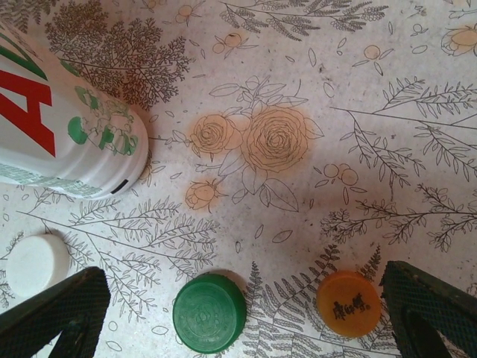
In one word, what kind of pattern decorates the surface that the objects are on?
Floral
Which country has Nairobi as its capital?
Nairobi is the capital of Kenya.
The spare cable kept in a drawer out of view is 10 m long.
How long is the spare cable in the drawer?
10 m
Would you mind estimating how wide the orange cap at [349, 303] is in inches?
1.1
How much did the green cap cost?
Can't tell from the photo
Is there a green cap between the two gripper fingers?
Yes, there is
